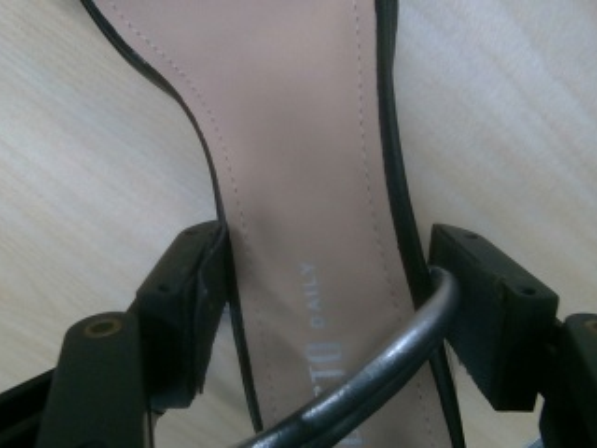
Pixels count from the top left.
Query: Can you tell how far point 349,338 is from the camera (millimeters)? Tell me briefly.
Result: Point 349,338 appears at a camera distance of 93 millimeters.
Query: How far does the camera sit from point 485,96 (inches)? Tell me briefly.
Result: In camera coordinates, point 485,96 has a depth of 4.9 inches.
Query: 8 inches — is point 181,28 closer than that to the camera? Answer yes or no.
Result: yes
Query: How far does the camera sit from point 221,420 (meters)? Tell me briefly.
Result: The range from the camera to point 221,420 is 0.164 meters.
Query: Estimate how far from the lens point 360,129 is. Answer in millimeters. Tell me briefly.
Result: Point 360,129 appears at a camera distance of 90 millimeters.
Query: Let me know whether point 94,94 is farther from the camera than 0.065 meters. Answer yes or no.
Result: yes
